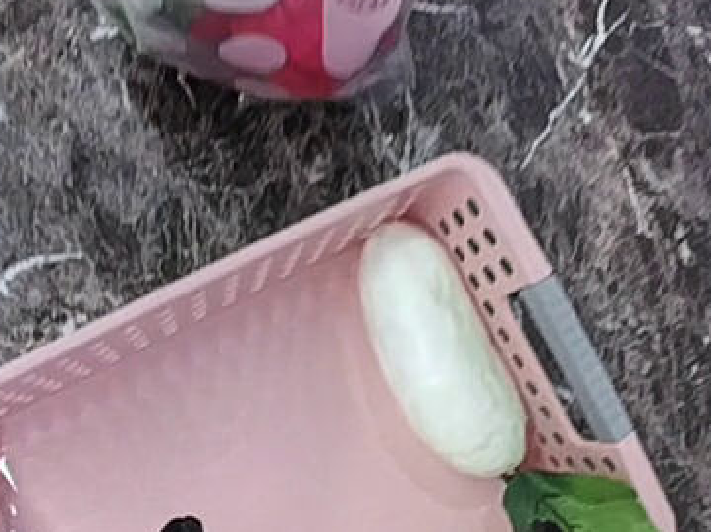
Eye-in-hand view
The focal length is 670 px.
**Estimate, in the real 3D scene, the distance from pixel x=545, y=379 to pixel x=112, y=264.**
approx 21.4 centimetres

**Quick one: depth of pixel x=20, y=531?**
I'd estimate 27.9 centimetres.

**Depth-wise, pixel x=633, y=144 or pixel x=448, y=366: which comes first?**
Should be pixel x=448, y=366.

